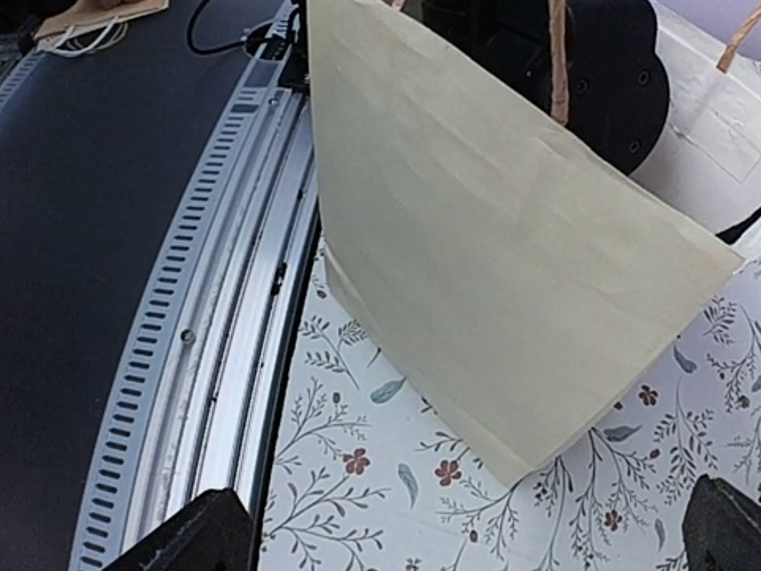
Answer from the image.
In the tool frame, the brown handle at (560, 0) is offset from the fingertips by 3.0 cm right, 9.1 cm up and 10.1 cm forward.
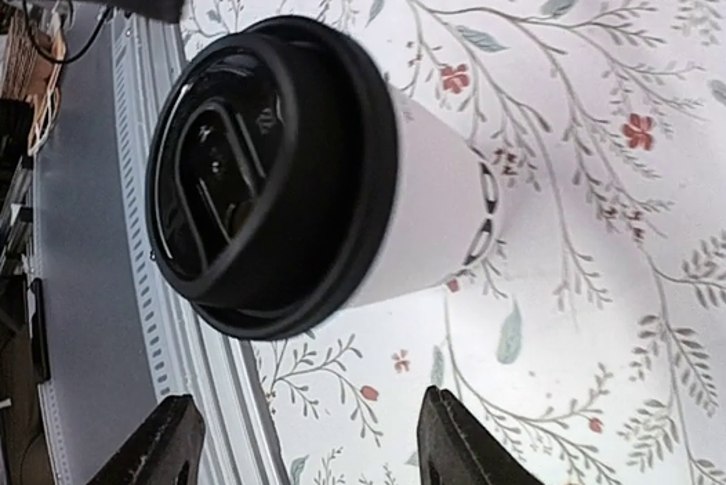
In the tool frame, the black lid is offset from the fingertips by 0.7 cm left, 4.7 cm up and 2.9 cm forward.
